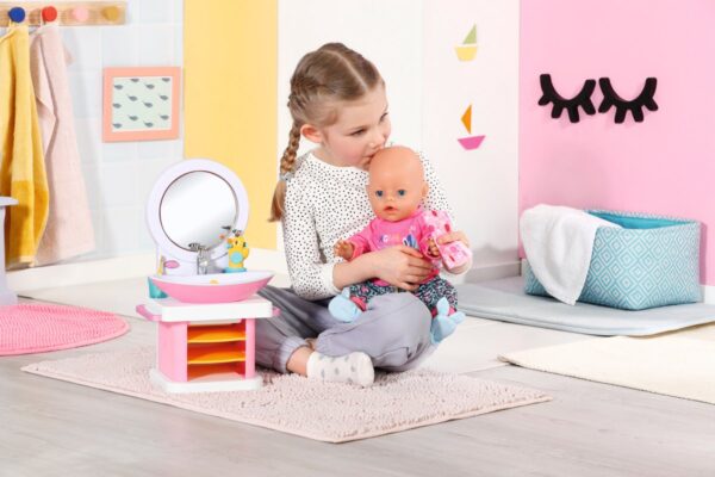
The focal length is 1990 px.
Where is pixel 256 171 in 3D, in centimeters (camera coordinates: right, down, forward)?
(-30, -20, 602)

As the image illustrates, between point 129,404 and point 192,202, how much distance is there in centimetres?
66

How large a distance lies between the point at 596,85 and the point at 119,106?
136 centimetres

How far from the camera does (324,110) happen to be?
146 inches

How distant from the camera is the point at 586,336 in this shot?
14.7 feet

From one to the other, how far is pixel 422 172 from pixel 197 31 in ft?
7.95

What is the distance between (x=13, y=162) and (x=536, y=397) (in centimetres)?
214

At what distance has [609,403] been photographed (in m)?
3.51

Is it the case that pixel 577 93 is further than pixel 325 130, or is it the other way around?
pixel 577 93

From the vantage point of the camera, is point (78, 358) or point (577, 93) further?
point (577, 93)

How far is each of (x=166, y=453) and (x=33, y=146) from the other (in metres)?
2.41

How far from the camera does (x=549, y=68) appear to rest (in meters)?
5.60

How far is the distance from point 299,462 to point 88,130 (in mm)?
2866

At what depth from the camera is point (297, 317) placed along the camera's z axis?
392cm

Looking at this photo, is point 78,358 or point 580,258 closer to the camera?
point 78,358

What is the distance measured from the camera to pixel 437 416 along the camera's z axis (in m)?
3.28

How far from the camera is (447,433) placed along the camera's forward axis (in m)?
3.17

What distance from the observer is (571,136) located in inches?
219

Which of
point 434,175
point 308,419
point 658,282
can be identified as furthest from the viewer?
point 658,282

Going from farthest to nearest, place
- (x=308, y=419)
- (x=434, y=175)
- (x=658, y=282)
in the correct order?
(x=658, y=282)
(x=434, y=175)
(x=308, y=419)

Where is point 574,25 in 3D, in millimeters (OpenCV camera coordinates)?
(602, -588, 5504)

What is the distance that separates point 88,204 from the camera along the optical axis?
5629 millimetres

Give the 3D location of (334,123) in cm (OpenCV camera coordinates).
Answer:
(-4, -21, 371)
